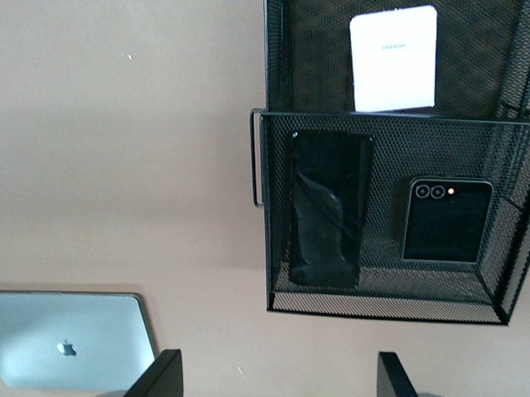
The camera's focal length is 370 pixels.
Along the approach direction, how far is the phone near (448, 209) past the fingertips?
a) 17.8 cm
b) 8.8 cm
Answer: a
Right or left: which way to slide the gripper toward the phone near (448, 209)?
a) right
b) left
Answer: a
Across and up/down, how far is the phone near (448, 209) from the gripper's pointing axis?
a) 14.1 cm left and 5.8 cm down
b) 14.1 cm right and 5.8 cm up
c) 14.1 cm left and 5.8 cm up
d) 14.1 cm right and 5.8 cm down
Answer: b
